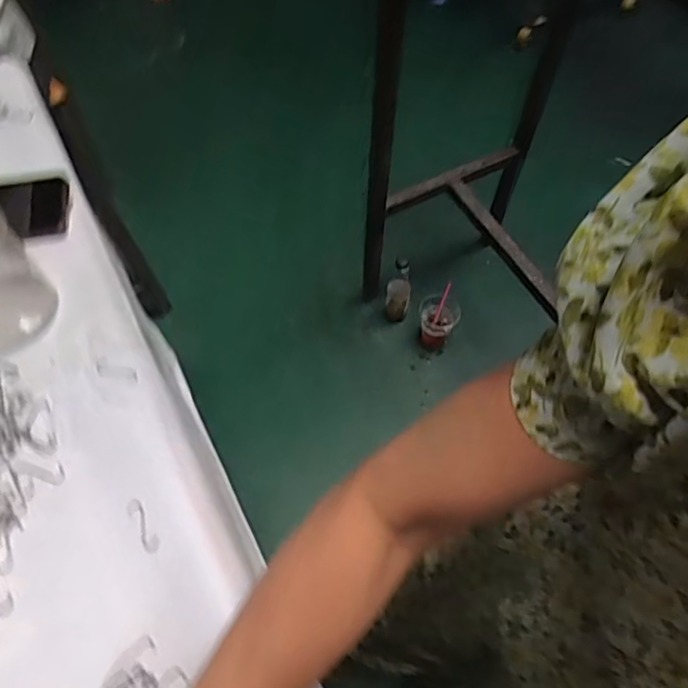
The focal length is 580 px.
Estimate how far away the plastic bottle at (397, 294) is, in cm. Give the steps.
Opposite edges: (402, 258), (395, 322)
Real size ≈ 15.1 cm
Size in the image = √((402 − 395)² + (322 − 258)²) = 64 px
Distance from the camera = focal length × real size / size in the image = 580 × 15.1 / 64 = 136.8 cm
